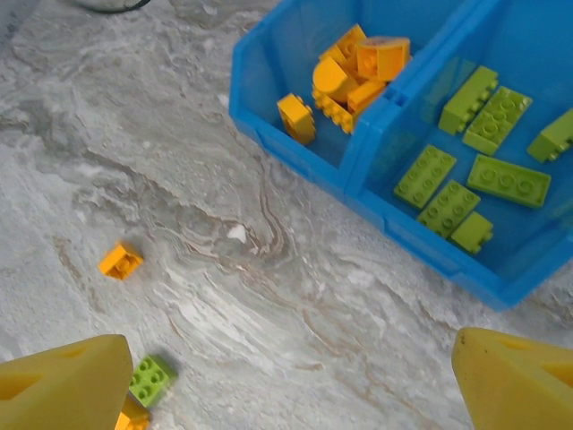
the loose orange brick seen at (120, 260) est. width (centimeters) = 3.7
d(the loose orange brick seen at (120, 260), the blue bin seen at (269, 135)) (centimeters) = 19.7
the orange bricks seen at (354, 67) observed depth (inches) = 15.1
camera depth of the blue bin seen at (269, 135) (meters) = 0.342
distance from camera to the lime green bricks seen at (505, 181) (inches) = 12.8
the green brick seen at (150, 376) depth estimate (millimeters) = 310
